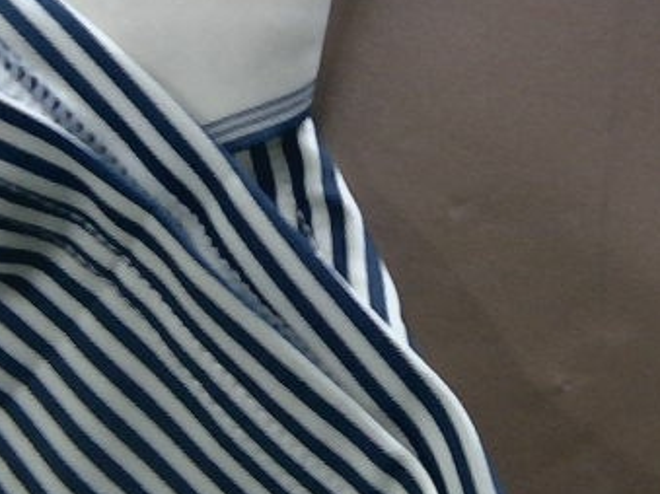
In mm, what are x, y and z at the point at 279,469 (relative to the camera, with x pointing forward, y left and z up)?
(156, 9, -39)

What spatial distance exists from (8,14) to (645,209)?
11.5cm

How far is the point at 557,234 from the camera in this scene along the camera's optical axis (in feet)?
0.523

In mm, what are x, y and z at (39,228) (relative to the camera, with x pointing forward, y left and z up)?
(160, 51, 3)

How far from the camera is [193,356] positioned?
158mm

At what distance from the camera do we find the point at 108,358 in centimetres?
16.0

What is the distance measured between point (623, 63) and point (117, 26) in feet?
0.293

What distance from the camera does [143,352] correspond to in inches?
6.30

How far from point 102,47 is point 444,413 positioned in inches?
3.32

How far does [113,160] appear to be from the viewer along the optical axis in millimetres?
155

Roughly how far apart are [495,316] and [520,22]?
53mm

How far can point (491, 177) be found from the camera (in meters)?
0.162

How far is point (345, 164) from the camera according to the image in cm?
16.5

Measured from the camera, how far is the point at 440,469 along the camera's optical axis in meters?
0.151

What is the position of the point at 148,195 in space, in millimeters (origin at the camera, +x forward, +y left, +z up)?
(156, 31, 9)

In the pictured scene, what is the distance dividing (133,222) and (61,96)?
0.081 ft

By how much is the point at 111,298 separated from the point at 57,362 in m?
0.015

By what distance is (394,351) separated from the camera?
0.152 meters
